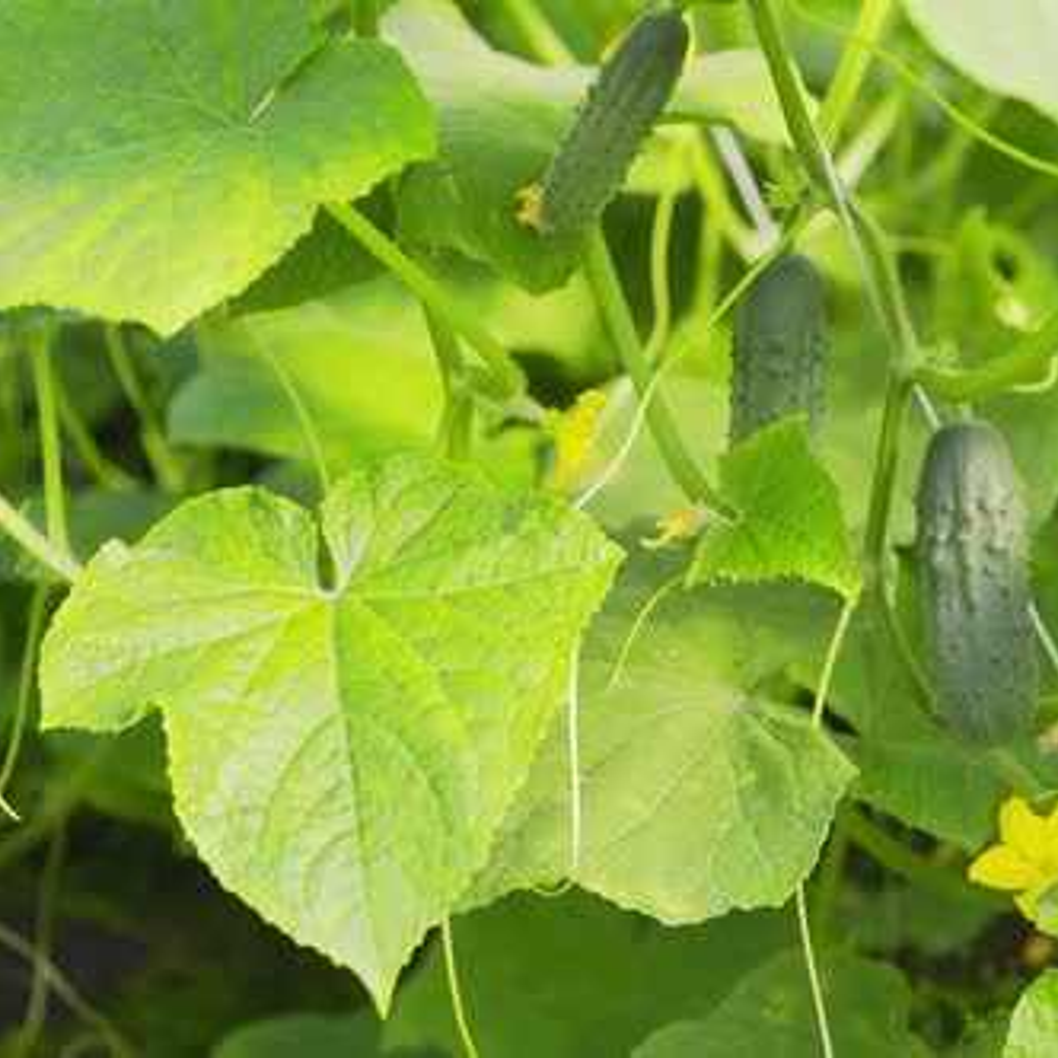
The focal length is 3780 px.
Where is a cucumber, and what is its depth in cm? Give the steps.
Location: (976, 584)
Opposite edges: (963, 422), (989, 744)
Size in pixels = √((989 - 963)² + (744 - 422)²) = 323 px
Physical size ≈ 9.3 cm
Distance from the camera = focal length × physical size / size in pixels = 3780 × 9.3 / 323 = 108.8 cm
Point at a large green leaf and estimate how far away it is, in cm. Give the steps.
Location: (336, 683)
Opposite edges: (49, 721), (597, 600)
Size in pixels = √((597 - 49)² + (721 - 600)²) = 561 px
Physical size ≈ 14.9 cm
Distance from the camera = focal length × physical size / size in pixels = 3780 × 14.9 / 561 = 100.4 cm
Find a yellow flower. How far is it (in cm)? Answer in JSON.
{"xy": [1037, 849], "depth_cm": 115.3}
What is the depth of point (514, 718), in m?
0.992
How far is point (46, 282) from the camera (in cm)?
98.5
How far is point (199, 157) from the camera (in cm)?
101.9
